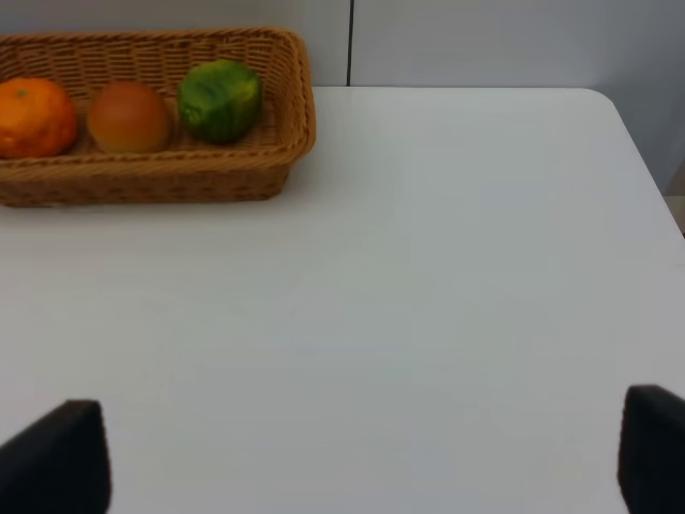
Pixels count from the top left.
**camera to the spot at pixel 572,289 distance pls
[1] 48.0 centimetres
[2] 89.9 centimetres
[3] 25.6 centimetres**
[1] 48.0 centimetres

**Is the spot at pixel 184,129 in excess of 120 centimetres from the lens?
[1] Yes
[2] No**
[2] No

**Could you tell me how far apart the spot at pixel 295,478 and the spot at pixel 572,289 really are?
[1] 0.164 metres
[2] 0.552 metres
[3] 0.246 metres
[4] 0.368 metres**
[3] 0.246 metres

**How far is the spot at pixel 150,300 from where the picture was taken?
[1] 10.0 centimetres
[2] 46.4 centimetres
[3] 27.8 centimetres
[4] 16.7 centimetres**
[2] 46.4 centimetres

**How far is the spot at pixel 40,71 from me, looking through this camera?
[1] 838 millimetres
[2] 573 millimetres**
[2] 573 millimetres

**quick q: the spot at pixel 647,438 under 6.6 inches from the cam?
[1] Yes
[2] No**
[1] Yes

